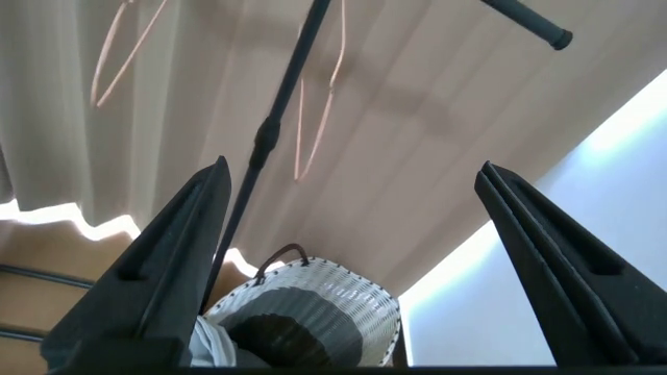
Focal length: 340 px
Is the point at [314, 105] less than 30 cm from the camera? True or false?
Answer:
False
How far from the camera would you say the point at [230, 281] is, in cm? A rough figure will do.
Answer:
120 cm
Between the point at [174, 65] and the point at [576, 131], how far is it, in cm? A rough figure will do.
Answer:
99 cm
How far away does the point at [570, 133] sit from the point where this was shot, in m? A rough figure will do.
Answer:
0.87 m
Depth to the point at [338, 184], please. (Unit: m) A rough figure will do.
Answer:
1.04 m
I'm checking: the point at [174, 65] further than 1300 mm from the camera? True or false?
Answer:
False
